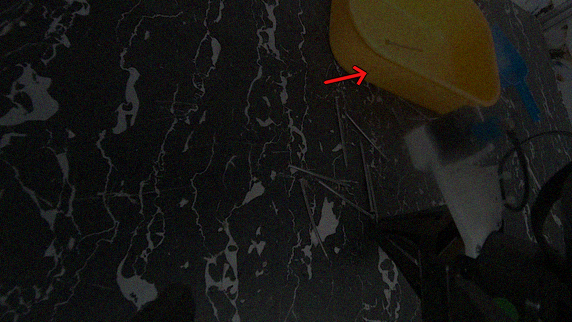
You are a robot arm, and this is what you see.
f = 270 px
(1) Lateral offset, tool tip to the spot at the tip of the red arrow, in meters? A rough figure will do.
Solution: right 0.05
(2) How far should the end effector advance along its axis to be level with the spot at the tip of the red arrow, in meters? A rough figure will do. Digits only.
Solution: 0.24
